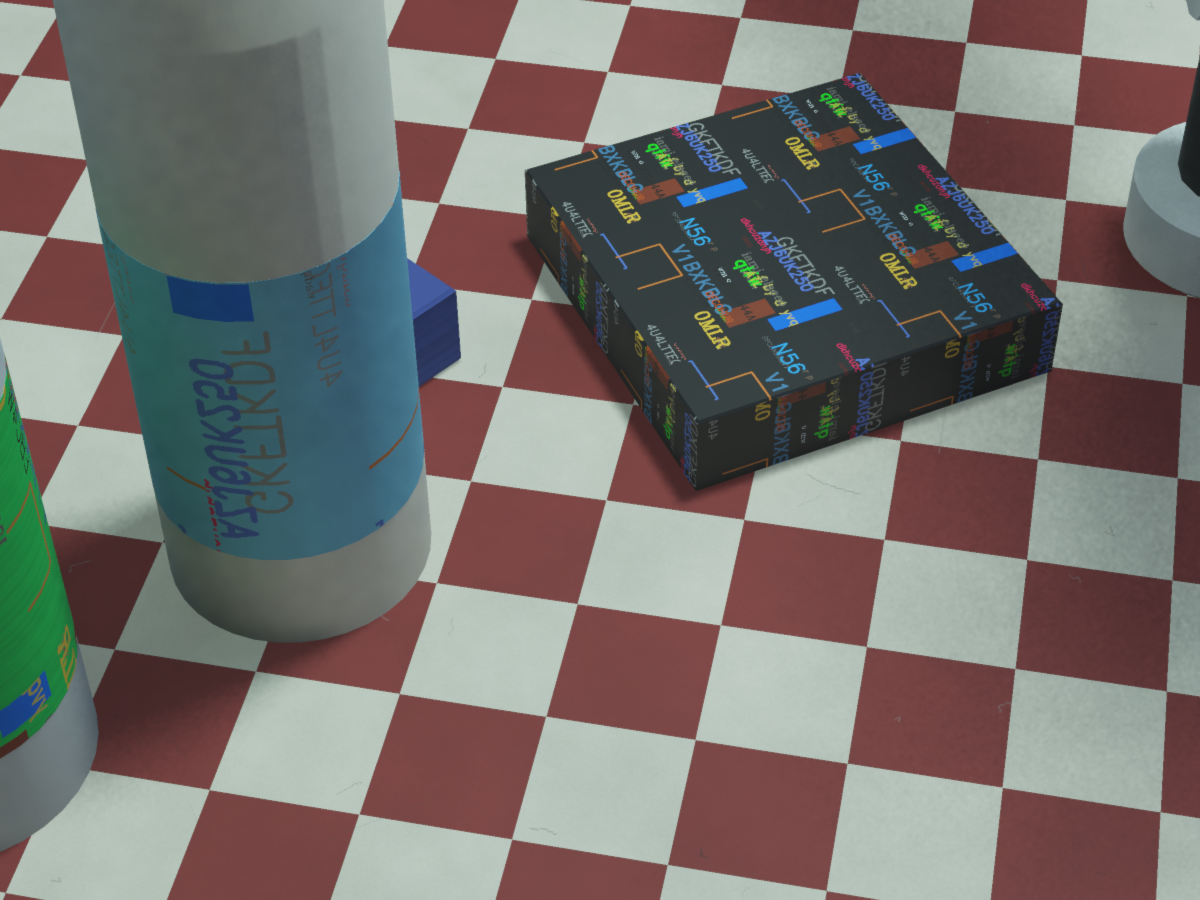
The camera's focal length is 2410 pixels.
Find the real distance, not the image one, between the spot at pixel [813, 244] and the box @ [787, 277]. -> about 20 mm
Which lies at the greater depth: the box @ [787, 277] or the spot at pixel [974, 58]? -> the spot at pixel [974, 58]
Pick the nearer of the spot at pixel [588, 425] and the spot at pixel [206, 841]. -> the spot at pixel [206, 841]
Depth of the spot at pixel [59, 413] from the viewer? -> about 855 mm
